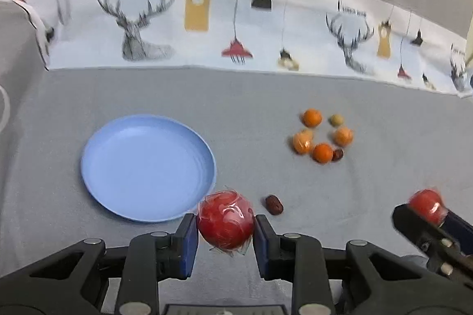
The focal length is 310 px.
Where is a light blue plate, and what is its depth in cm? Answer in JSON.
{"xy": [145, 167], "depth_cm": 44.4}
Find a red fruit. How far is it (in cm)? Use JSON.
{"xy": [426, 202], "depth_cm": 16.9}
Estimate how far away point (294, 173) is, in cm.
50.7
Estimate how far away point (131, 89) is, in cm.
56.3
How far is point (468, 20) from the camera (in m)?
0.880
